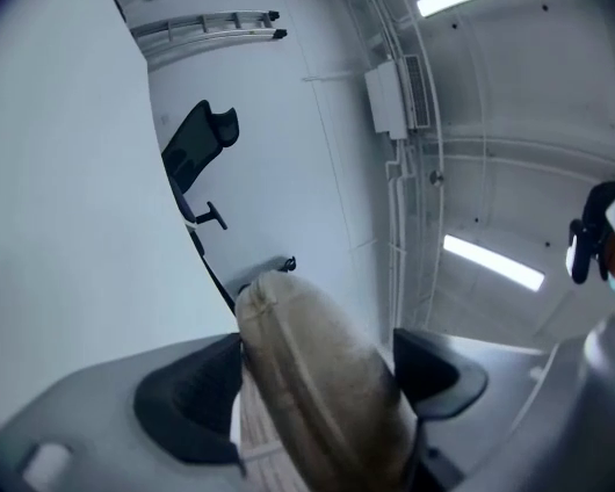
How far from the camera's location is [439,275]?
287.7 cm

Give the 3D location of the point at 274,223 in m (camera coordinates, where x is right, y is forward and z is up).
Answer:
(-0.402, 2.097, 0.276)

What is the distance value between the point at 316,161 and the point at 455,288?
3265 mm

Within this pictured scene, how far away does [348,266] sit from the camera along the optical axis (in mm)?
2781

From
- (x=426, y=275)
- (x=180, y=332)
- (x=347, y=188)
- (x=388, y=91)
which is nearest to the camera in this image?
(x=180, y=332)

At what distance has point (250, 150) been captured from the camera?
1714mm

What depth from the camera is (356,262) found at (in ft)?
9.259

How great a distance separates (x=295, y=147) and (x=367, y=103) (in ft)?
4.170

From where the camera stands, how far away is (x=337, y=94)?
177.4 centimetres

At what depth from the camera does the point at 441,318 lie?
122.67 inches

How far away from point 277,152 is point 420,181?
75.23 inches

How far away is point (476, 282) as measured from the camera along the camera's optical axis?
2.128 m

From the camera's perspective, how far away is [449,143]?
1627 millimetres

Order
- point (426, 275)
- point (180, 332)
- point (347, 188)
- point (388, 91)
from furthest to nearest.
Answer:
point (426, 275) > point (347, 188) > point (388, 91) > point (180, 332)

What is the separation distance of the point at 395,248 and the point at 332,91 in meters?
2.376

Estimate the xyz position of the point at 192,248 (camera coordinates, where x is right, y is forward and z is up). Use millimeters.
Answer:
(-244, 334, -6)

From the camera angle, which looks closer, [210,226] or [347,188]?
[210,226]

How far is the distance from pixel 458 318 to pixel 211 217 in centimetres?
433.8

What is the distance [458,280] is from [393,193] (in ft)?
6.772

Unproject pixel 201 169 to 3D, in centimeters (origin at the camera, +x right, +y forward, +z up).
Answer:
(-73.4, 105.2, 52.3)

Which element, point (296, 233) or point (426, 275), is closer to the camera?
point (296, 233)

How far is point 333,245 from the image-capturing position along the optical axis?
2528 millimetres

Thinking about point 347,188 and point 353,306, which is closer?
point 347,188
